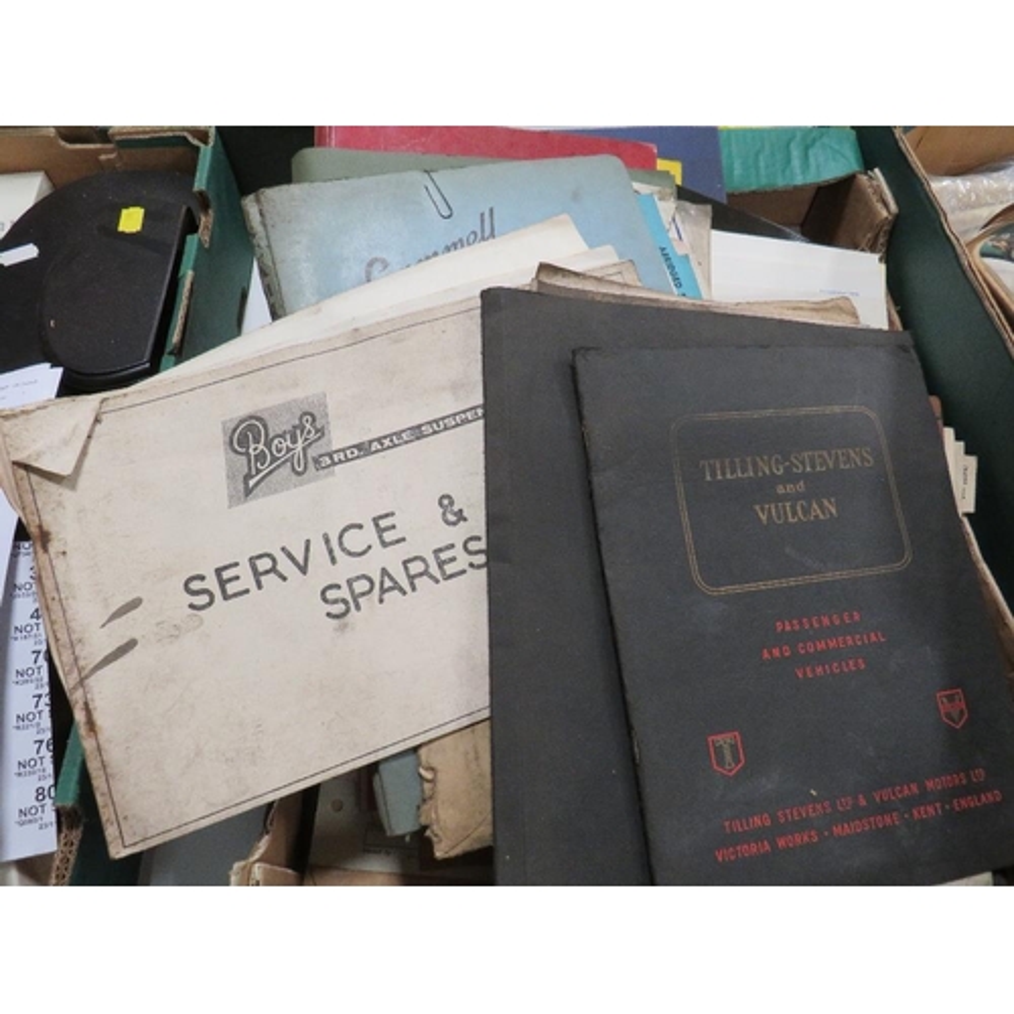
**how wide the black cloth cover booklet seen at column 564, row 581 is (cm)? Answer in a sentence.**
It's about 22.9 centimeters across.

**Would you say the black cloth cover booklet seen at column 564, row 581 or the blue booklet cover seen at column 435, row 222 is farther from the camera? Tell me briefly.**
The blue booklet cover, by depth.

